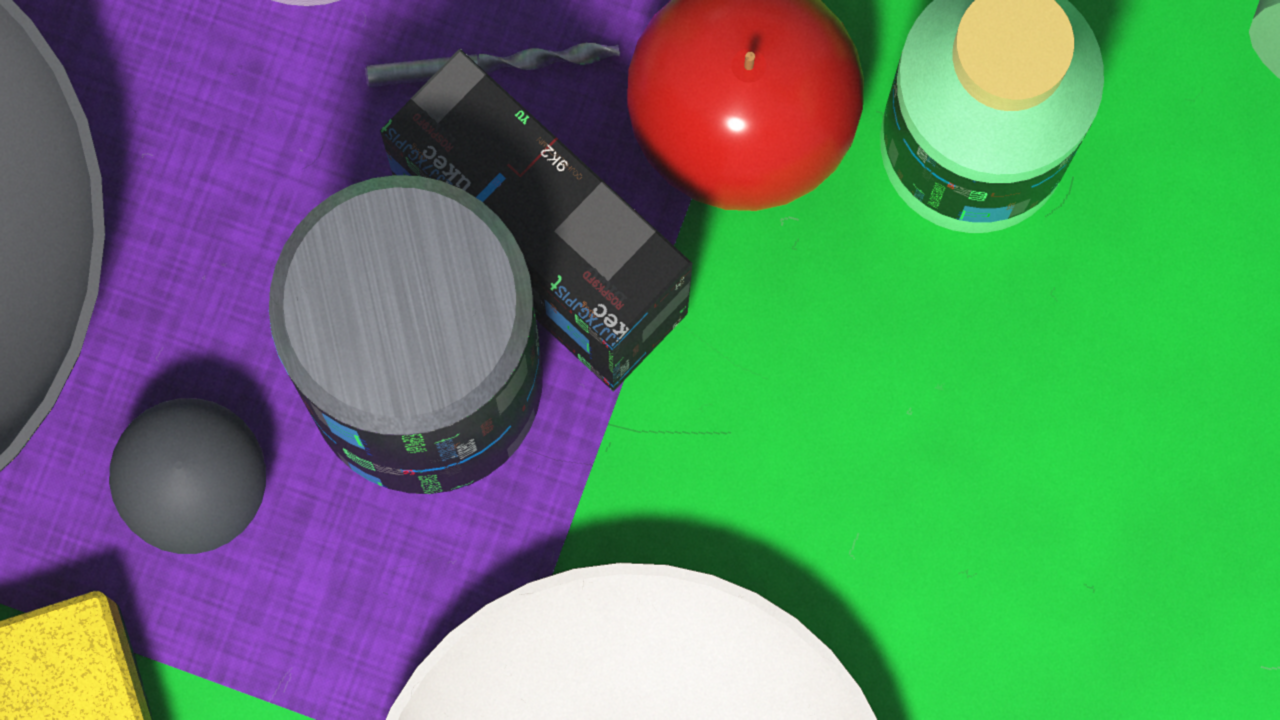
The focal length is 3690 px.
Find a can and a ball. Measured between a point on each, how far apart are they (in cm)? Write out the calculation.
Can: pixel (409, 332), depth ≈ 91.8 cm
Ball: pixel (187, 476), depth ≈ 99.2 cm
Offset across the image ≈ 7.5 cm
Depth offset = 99.2 − 91.8 = 7.4 cm
Distance = √(offset across the image² + depth offset²) = √(7.5² + 7.4²) = 10.5 cm
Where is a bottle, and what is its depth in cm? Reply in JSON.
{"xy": [989, 109], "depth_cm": 95.7}
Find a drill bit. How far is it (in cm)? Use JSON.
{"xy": [487, 63], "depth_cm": 105.0}
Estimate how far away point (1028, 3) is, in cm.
94.6
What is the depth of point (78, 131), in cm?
100.1
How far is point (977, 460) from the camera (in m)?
1.039
